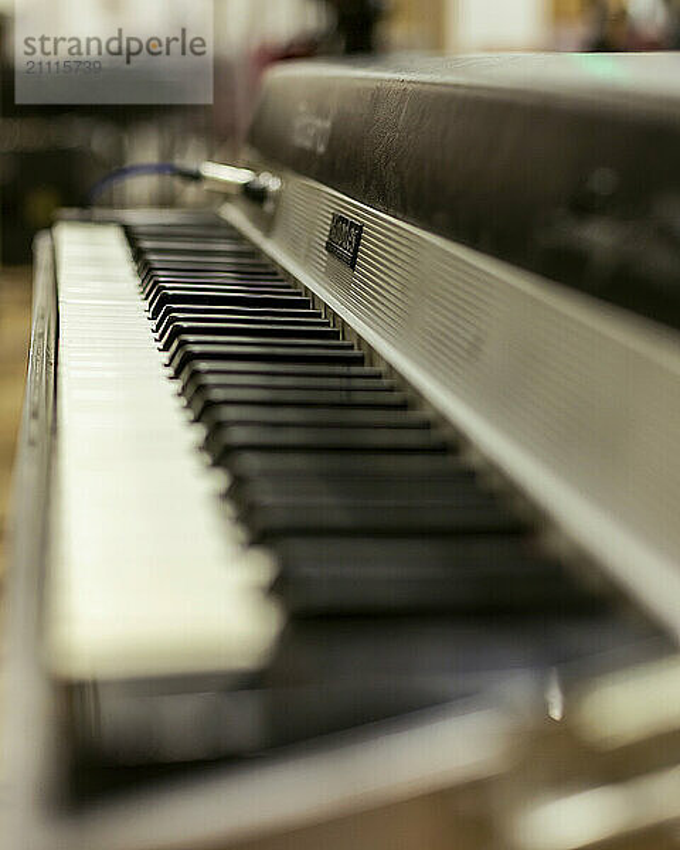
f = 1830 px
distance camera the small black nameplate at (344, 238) 100.5 cm.
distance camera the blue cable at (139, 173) 162.5 cm.
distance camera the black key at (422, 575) 63.1 cm.
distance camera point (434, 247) 84.4 cm.
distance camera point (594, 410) 68.5 cm.
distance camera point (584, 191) 70.1 cm.
